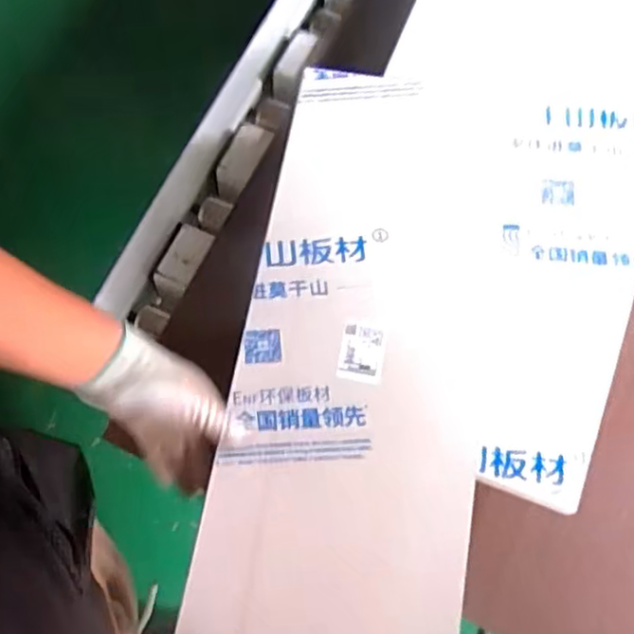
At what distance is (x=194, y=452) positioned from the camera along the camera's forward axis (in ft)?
1.996

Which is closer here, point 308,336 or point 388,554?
point 388,554

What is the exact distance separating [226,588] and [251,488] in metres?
0.088

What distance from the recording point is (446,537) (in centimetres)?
57.6

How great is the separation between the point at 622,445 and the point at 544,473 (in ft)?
0.481

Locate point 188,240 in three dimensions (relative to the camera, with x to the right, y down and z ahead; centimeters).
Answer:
(-16.1, -8.6, 80.9)

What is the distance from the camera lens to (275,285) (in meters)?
0.664

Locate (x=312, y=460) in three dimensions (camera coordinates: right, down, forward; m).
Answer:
(-0.009, 0.132, 0.596)

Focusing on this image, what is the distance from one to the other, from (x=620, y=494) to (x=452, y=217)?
319mm

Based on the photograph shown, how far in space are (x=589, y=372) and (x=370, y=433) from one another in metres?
0.222

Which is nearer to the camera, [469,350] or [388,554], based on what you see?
[388,554]

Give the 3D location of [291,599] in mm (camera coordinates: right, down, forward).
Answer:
(-25, 241, 547)

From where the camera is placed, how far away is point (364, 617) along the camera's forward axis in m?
0.541

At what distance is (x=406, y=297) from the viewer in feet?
2.210

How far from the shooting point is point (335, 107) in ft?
2.515

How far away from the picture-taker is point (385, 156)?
74.0 cm

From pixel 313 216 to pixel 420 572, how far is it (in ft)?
1.162

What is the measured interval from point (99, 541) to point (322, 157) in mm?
448

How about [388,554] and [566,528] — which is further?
[566,528]

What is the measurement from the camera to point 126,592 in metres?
0.599

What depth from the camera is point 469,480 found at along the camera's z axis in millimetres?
607
